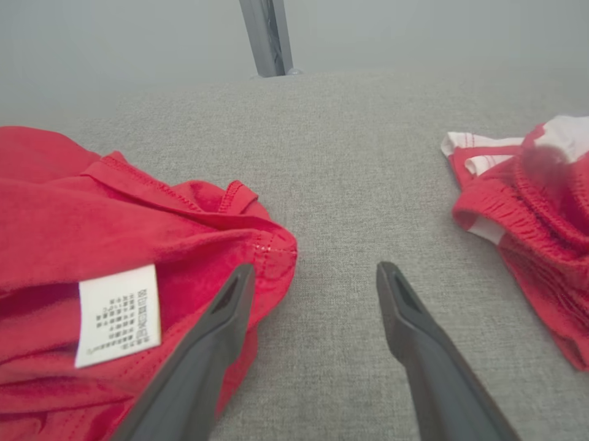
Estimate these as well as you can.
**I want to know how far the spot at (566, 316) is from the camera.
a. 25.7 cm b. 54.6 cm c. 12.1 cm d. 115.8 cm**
c.

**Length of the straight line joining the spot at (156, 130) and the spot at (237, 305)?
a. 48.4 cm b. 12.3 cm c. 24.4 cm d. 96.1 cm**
c.

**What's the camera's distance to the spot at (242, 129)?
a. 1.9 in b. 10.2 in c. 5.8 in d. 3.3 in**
b.

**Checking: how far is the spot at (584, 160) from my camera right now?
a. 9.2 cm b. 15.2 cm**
b.

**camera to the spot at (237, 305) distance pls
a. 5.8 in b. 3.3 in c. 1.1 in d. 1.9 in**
b.

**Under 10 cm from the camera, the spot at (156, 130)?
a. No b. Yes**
a.

